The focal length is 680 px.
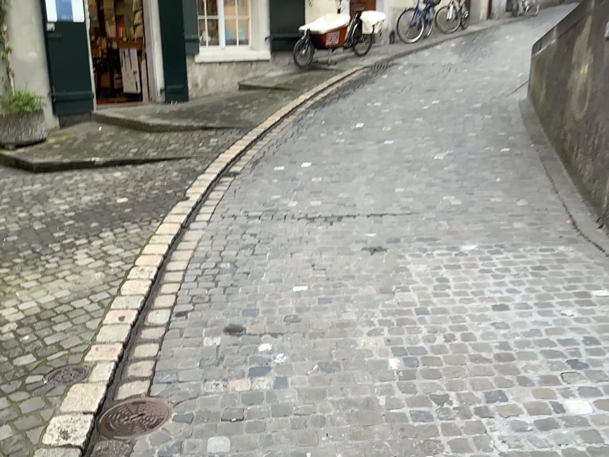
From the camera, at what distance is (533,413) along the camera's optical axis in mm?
2713

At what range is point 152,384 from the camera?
9.98 ft

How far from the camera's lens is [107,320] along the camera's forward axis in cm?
357

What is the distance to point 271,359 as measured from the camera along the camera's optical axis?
10.6 ft

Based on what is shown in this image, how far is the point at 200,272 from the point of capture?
4.30m

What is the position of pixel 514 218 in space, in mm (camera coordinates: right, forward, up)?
(1534, 5050, 76)

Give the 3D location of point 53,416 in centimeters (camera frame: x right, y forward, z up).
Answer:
(-102, 273, -76)

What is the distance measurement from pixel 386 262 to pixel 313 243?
0.62 meters

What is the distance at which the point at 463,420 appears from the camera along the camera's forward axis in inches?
106

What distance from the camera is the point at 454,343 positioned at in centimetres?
329

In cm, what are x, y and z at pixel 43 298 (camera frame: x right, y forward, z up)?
(-152, 392, -41)

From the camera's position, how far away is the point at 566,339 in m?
3.28

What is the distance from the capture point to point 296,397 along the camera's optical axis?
114 inches

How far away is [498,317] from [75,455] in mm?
2149
